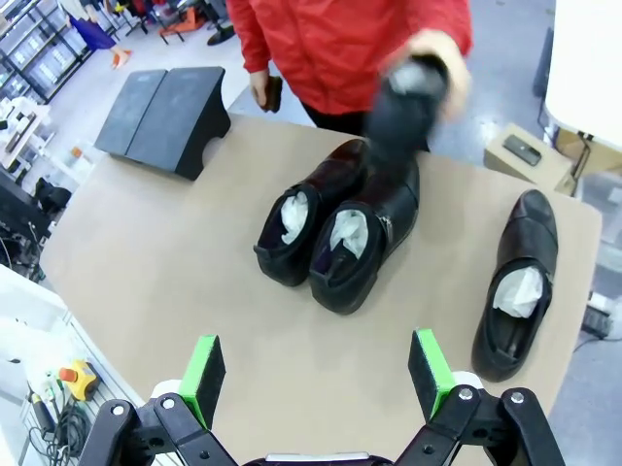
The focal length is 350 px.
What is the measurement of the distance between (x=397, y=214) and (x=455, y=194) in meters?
0.121

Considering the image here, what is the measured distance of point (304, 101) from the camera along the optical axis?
81.1 centimetres

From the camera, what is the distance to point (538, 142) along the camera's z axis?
1214 mm

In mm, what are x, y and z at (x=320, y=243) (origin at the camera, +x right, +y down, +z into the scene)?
(11, 4, 445)

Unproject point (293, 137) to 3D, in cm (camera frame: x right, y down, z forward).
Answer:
(-3.4, -20.1, 67.0)

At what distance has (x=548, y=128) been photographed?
1363mm

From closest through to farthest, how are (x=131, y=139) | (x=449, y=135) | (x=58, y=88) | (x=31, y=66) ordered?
(x=131, y=139) < (x=449, y=135) < (x=31, y=66) < (x=58, y=88)

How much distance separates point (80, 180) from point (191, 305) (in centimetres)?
275.0

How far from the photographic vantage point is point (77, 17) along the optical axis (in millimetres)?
3101

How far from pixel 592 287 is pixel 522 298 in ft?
3.924

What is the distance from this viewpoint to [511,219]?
1.393 ft

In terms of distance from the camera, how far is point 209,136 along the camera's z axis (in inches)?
27.55

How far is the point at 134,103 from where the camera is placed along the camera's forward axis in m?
0.804

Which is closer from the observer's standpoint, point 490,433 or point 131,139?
point 490,433

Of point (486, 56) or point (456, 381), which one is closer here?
point (456, 381)

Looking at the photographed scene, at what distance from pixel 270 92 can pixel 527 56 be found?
1.983 metres

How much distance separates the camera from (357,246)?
438 millimetres

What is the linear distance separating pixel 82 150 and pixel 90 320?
2911 millimetres

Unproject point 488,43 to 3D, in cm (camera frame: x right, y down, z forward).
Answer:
(120.3, -133.8, 191.4)

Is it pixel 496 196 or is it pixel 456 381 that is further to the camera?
pixel 496 196

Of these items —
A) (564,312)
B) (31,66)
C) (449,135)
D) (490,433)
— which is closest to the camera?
(490,433)

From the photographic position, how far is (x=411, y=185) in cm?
49.5

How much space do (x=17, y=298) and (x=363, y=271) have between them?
94.9cm
